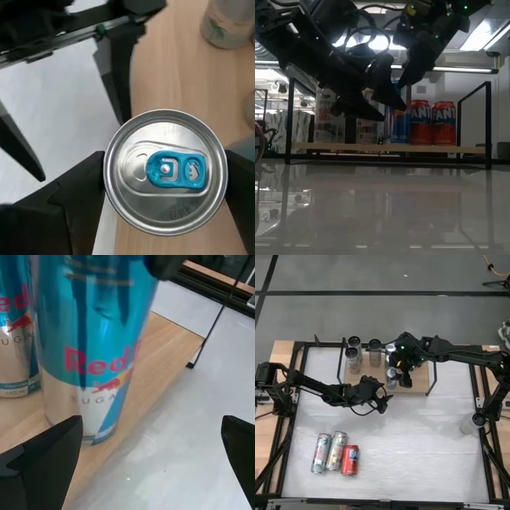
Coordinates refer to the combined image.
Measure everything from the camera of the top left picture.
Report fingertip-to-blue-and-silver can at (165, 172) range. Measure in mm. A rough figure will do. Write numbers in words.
Seventeen millimetres
